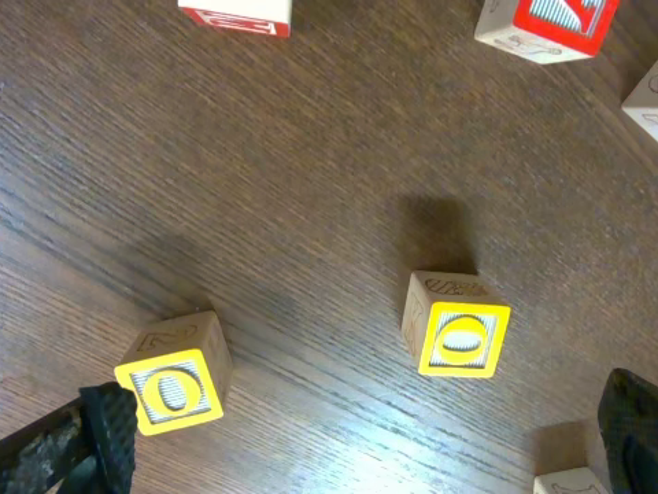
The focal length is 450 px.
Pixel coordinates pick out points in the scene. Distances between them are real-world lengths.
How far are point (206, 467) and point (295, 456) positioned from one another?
41 millimetres

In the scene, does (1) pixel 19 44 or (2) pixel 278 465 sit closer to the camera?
(1) pixel 19 44

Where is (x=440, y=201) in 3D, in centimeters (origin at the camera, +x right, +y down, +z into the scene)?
(4.5, -1.8, 17.6)

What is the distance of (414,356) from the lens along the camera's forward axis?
16.9 centimetres

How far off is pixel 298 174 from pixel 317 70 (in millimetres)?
38

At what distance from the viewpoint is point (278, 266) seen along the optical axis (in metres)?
0.180

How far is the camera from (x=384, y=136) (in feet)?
0.548

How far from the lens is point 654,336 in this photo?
0.203 metres

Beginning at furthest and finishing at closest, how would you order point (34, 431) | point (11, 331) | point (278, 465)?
point (278, 465) → point (11, 331) → point (34, 431)

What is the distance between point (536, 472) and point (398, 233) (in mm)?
152

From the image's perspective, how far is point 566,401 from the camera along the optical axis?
0.210 metres

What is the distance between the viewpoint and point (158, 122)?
161mm

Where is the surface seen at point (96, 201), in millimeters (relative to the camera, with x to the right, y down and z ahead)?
(-85, -17, 168)

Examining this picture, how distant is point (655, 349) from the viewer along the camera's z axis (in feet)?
0.672

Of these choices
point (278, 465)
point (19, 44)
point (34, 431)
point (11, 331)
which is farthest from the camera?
point (278, 465)

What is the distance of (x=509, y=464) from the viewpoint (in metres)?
0.219

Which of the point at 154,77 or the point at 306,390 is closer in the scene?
the point at 154,77

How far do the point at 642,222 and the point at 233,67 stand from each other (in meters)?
0.179

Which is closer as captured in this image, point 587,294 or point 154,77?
point 154,77

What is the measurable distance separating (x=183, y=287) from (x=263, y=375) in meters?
0.051

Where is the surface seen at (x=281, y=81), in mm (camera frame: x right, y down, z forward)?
(-17, -59, 159)

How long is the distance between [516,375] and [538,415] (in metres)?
0.028

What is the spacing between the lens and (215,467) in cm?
20.7
